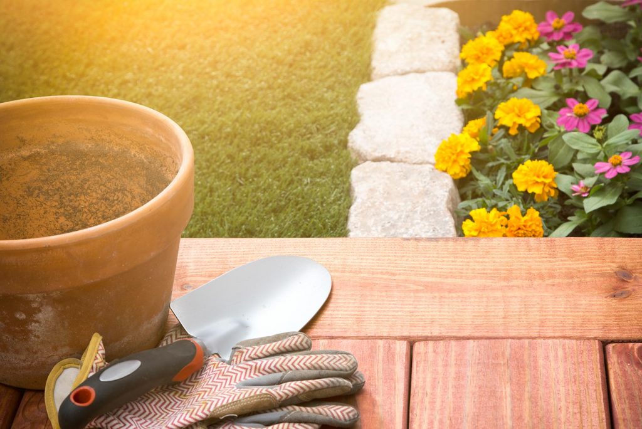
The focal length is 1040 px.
**Question:** Am I right that the orange marigold flower seen at [456, 155] is wider than 0.1 feet? (yes/no)
**Answer:** yes

**Question:** How broad is the yellow marigold flower seen at [518, 115] (feet)?
**Answer:** 0.2

**Question:** How far is the orange marigold flower seen at [456, 155] from me, looking through this camera (feet)?
**Answer:** 4.3

